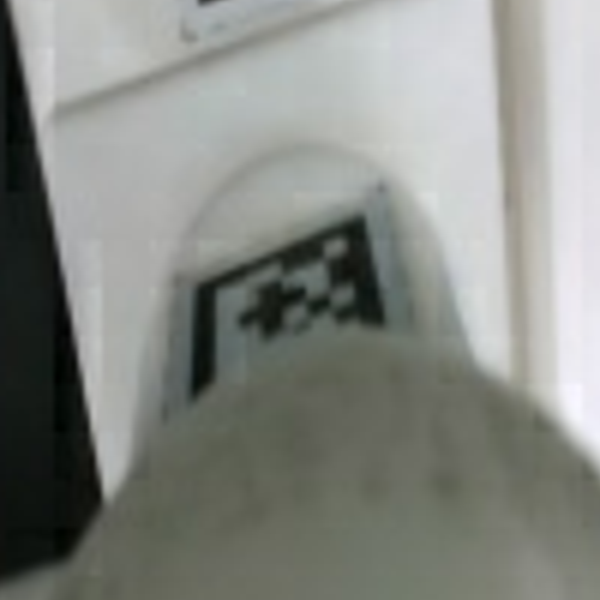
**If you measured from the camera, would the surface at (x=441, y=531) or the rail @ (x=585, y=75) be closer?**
the surface at (x=441, y=531)

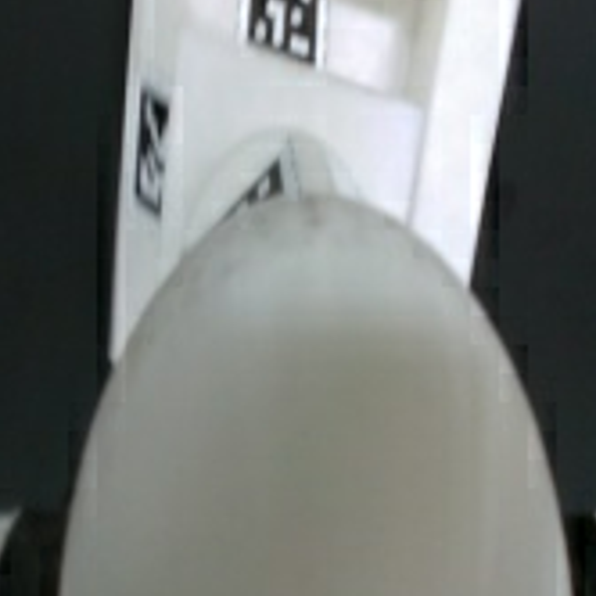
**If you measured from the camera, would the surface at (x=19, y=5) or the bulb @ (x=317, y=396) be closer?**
the bulb @ (x=317, y=396)

